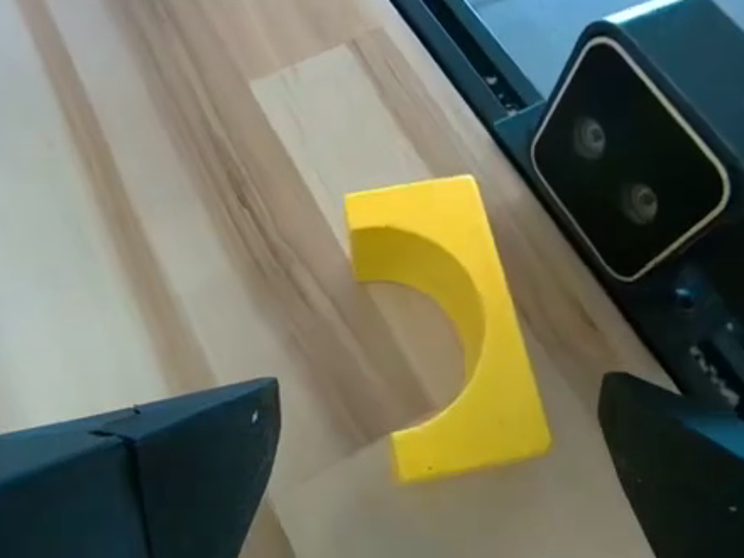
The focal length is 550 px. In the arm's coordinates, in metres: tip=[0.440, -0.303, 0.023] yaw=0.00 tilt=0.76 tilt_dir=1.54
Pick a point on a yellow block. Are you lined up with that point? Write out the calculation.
Yellow block: at (425, 249)
Spot straight below the gripper: (441, 400)
Error right in the image ≈ -0.003 m
Error up in the image ≈ 0.032 m
Image right, in the arm's axes = (cos(yaw), sin(yaw)) = (cos(0.00), sin(0.00)) = (1.000, 0.000)
Image up, in the arm's axes = (-sin(yaw), cos(yaw)) = (0.000, 1.000)
Move = error right × image right + error up × image up = -0.003 × (1.000, 0.000) + 0.032 × (0.000, 1.000) = (-0.003, 0.032) m
New position = tip + move = (0.440, -0.303) + (-0.003, 0.032) = (0.437, -0.271) m
Distance to move = √((-0.003)² + 0.032²) = 0.032 m
Lined up (within 0.02 m)? 0.032 ≥ 0.02, so no
